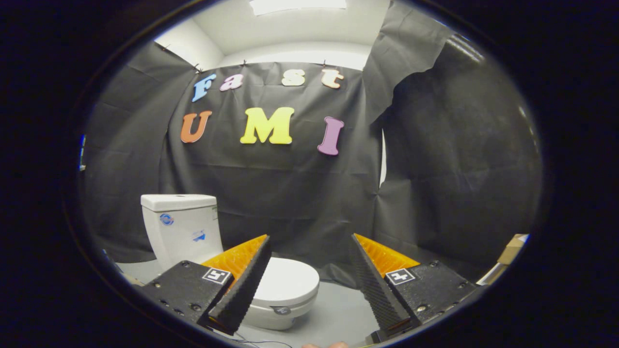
(1) What's the range from the camera to pixel (x=247, y=97)?
A: 109 centimetres B: 58 centimetres C: 384 centimetres D: 204 centimetres
Solution: A
(2) Is it pixel (x=395, y=207) or pixel (x=257, y=226) that's closer to the camera?
A: pixel (x=257, y=226) B: pixel (x=395, y=207)
Solution: B
(3) Depth reading at pixel (x=237, y=184)?
A: 173 centimetres B: 272 centimetres C: 425 centimetres D: 111 centimetres
Solution: D
(4) Is it more than 49 centimetres from the camera to pixel (x=254, y=98)?
A: Yes B: No
Solution: A
(5) Can you tell how far pixel (x=307, y=94) is from the camera?
A: 110 centimetres B: 65 centimetres C: 39 centimetres D: 23 centimetres
Solution: A
(6) For this image, determine the depth of pixel (x=276, y=67).
A: 110 centimetres B: 194 centimetres C: 63 centimetres
Solution: A
(7) Any idea how far pixel (x=237, y=184) is from pixel (x=307, y=94)?
A: 67 centimetres B: 98 centimetres C: 145 centimetres
Solution: B
(8) how far between pixel (x=257, y=226) and pixel (x=276, y=67)
A: 1285 centimetres B: 163 centimetres C: 646 centimetres D: 325 centimetres
Solution: B
